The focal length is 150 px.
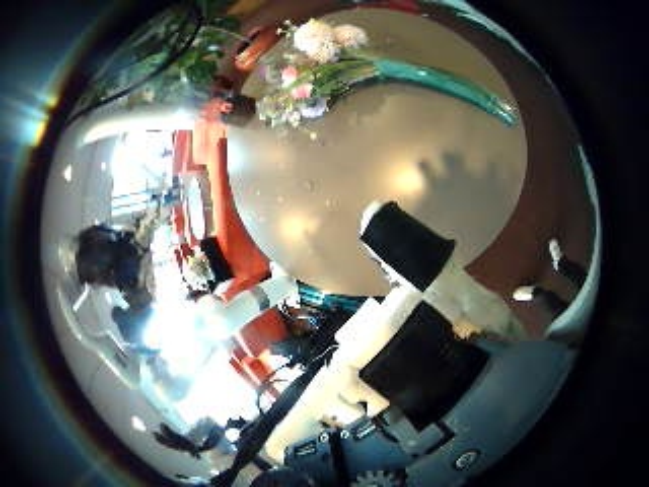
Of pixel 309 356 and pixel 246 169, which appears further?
pixel 246 169

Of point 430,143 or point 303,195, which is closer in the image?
point 430,143

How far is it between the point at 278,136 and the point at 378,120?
0.866ft

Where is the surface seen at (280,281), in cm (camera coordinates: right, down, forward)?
(-14.4, 15.1, 54.1)

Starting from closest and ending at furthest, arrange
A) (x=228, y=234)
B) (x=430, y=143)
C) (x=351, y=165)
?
(x=430, y=143) → (x=351, y=165) → (x=228, y=234)

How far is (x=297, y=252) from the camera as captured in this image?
0.419m

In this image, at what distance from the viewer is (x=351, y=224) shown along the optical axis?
0.313 meters

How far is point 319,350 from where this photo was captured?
33.6 cm

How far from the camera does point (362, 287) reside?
1.086 ft

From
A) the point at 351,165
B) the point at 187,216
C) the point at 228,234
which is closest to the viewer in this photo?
the point at 351,165

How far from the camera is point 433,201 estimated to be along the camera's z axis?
0.720 feet

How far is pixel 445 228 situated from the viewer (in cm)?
21.6

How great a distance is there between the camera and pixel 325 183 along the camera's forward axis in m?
0.324

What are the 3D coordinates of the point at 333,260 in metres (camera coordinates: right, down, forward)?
(0.032, 0.050, 0.359)

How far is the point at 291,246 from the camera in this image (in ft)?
1.404

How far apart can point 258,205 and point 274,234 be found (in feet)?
0.372

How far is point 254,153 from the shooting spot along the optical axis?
0.429 metres

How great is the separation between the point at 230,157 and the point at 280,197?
1.189ft

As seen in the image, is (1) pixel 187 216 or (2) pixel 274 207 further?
(1) pixel 187 216

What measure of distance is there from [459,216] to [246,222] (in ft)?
2.014

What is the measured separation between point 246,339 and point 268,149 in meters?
1.925

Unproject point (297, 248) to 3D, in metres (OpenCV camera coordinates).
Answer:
(-0.063, 0.024, 0.416)

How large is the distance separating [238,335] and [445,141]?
7.036 feet
